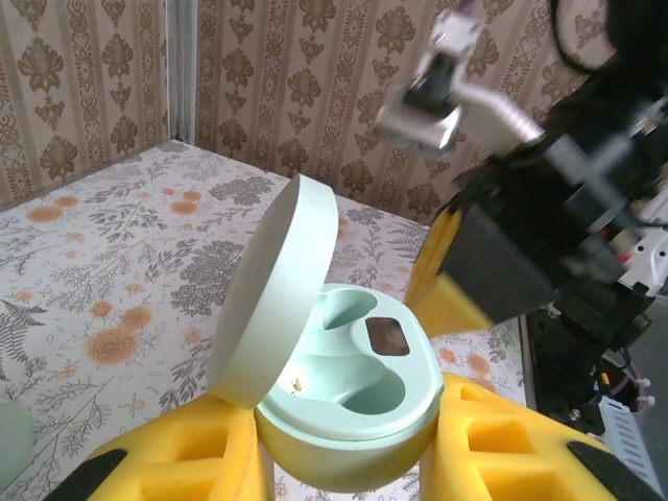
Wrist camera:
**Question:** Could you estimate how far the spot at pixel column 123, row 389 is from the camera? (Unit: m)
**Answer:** About 0.37 m.

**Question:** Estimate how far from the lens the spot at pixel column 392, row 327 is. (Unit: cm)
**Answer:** It's 9 cm away.

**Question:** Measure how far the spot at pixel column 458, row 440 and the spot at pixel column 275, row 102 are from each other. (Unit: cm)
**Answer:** approx 82 cm

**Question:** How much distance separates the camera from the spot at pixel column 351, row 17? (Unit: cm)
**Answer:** It's about 69 cm away.

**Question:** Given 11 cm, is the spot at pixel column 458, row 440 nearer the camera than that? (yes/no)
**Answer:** yes

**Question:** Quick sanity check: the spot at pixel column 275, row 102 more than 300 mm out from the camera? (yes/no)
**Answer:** yes

